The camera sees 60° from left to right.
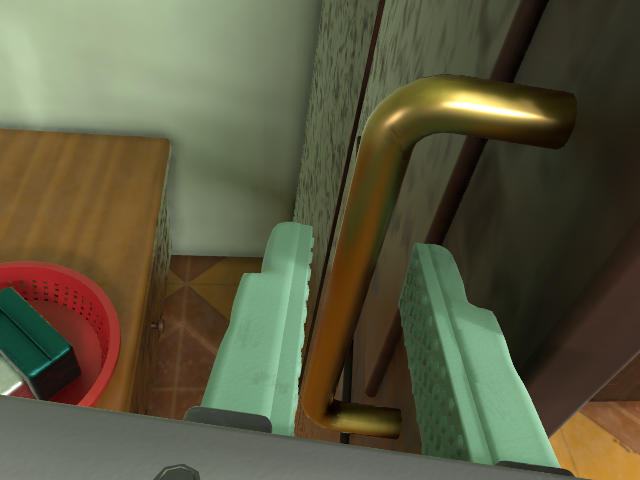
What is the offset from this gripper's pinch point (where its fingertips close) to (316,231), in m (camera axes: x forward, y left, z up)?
(0.827, 0.016, 0.022)

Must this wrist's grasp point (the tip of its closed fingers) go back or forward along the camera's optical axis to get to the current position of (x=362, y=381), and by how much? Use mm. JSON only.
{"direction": "forward", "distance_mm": 185}

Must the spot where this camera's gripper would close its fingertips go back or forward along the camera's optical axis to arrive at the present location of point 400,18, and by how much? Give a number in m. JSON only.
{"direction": "forward", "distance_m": 0.211}

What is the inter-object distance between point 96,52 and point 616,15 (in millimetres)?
1100

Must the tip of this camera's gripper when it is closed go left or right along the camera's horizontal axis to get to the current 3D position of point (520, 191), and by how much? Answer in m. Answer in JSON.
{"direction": "right", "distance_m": 0.038}

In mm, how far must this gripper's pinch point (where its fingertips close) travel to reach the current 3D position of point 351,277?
4

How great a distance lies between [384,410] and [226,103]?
39.81 inches

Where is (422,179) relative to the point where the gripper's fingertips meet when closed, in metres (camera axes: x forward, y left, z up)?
(0.069, -0.031, 0.031)

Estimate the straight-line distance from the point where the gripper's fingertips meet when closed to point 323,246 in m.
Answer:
0.74

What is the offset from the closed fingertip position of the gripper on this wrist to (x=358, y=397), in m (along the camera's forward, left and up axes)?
(0.192, -0.014, -0.090)

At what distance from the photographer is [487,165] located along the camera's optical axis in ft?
0.53

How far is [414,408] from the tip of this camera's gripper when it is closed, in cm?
8.0

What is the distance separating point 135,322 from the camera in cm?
87.5

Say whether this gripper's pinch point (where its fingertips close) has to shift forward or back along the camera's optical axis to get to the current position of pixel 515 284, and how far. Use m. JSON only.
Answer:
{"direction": "back", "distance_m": 0.022}

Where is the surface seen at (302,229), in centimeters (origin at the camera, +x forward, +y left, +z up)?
(14.4, 0.5, 0.3)

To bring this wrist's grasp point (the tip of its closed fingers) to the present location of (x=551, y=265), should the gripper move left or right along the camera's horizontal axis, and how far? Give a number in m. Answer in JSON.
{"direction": "right", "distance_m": 0.037}

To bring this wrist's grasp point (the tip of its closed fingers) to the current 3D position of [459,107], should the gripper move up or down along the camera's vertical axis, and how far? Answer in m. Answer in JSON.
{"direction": "up", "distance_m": 0.033}

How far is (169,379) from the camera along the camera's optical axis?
4.081 feet

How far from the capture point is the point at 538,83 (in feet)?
0.44

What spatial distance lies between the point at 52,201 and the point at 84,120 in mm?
221
